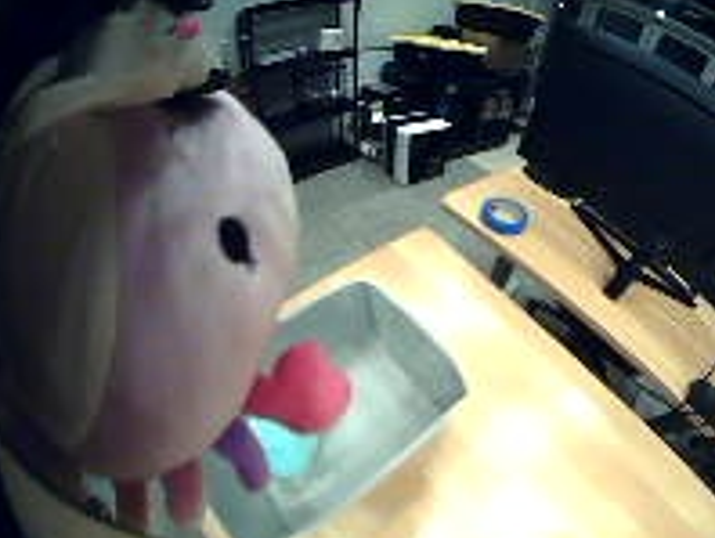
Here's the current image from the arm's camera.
Input: Between the surface at (409, 471) and the surface at (359, 81), what's closest to the camera?
Output: The surface at (409, 471).
Input: What's the camera's distance to the surface at (496, 398)?
Output: 15.4 inches.
Input: Could you estimate how much farther the surface at (445, 52) is from the camera than the surface at (637, 431)?
Output: 62.9 inches.
Input: What is the direct line distance between the surface at (640, 131) and the surface at (637, 431)?
Output: 23.8 inches.
Input: the surface at (640, 131) or the surface at (604, 153) nearer to camera
Output: The surface at (640, 131).
Input: I'm wondering how far the surface at (409, 471) is from the surface at (604, 153).
Output: 27.8 inches.
Input: What is the true 3D distance from the surface at (496, 398) to the surface at (445, 52)?
Output: 101.1 inches.
